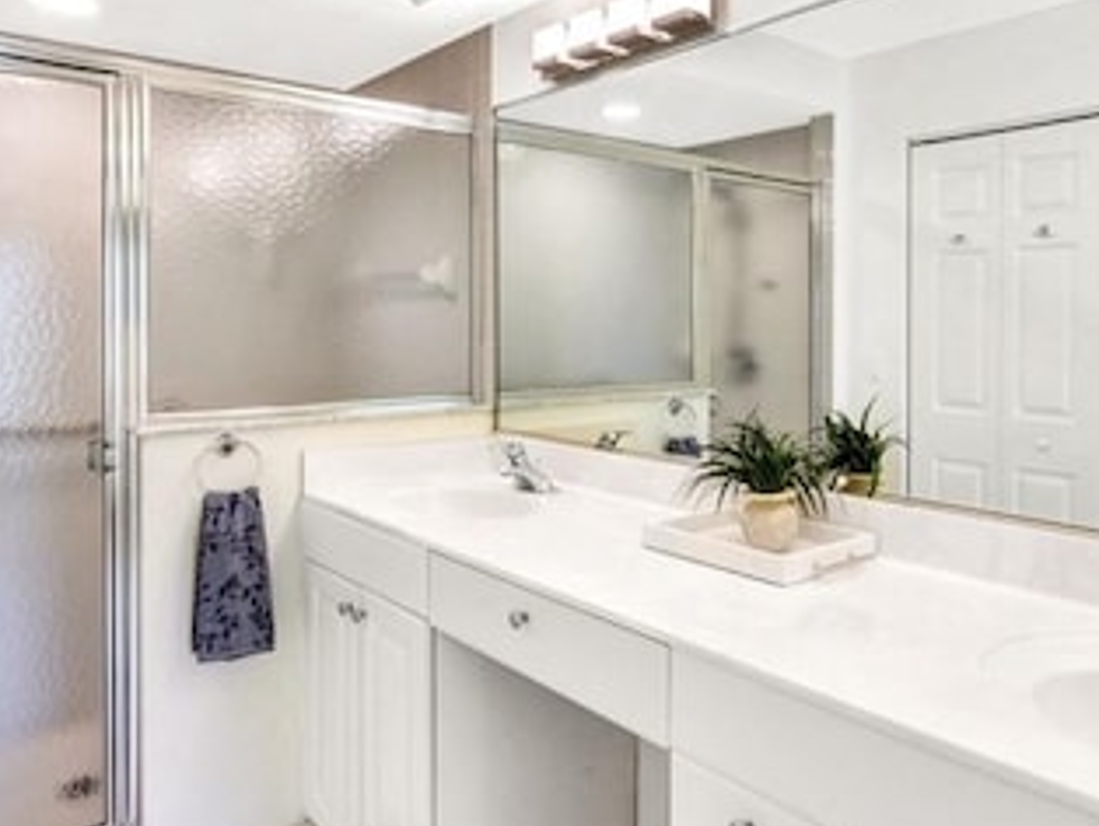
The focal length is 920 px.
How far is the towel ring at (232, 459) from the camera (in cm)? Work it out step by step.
Edge pixels: (192, 468), (264, 468)
Actual size ≈ 16.9 cm
Apparent size = 264 − 192 = 72 px
Distance from the camera = focal length × actual size ÷ apparent size = 920 × 16.9 ÷ 72 = 215.9 cm
